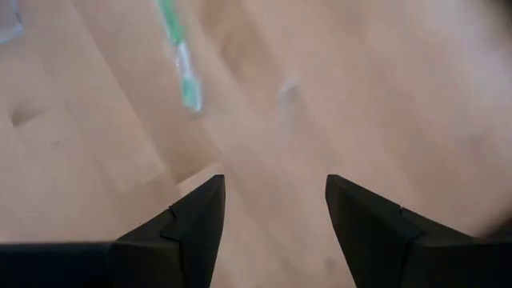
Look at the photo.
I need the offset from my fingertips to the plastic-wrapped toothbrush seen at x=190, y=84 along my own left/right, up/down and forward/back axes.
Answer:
Left: 7.1 centimeters, up: 2.1 centimeters and forward: 15.0 centimeters.
